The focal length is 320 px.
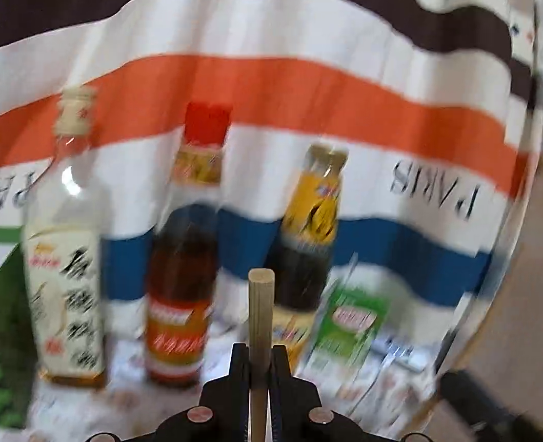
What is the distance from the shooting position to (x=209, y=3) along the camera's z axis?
212 millimetres

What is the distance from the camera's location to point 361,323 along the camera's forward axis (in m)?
0.32

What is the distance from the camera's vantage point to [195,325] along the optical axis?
0.25m

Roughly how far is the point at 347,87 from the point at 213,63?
11.7 centimetres

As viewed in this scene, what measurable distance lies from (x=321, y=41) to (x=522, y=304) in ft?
1.23

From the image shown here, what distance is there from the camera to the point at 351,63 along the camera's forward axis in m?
0.25

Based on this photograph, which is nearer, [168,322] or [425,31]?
[168,322]

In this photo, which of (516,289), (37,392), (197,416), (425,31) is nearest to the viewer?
(197,416)

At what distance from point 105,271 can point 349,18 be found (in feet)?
0.99

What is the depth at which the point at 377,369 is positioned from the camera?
36.0 cm

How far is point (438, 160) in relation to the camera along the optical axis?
0.961ft

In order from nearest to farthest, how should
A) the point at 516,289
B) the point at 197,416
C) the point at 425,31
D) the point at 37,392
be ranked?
the point at 197,416
the point at 37,392
the point at 425,31
the point at 516,289

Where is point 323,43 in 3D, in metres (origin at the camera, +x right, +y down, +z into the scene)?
(0.044, -0.150, 0.231)

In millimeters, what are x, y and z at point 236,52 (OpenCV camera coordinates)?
(-28, -150, 249)

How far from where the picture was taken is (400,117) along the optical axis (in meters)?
0.31

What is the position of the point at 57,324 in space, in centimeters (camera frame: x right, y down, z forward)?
(-16.9, 7.5, 19.6)

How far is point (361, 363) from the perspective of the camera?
328 mm

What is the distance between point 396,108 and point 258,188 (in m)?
0.17

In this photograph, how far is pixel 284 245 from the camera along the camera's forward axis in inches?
10.60

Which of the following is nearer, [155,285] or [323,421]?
[323,421]

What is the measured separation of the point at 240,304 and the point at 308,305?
0.225 ft

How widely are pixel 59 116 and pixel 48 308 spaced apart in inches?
5.63

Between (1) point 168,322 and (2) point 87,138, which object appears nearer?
(2) point 87,138
